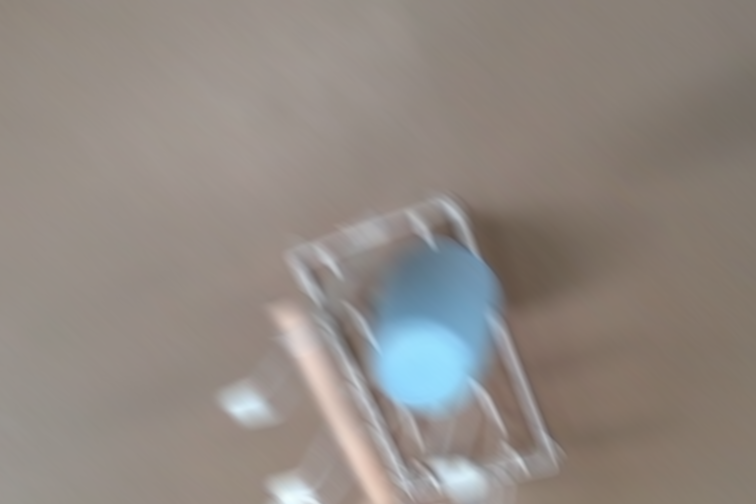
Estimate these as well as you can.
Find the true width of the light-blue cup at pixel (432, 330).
6.6 cm
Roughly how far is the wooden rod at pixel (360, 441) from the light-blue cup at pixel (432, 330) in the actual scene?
7.5 cm
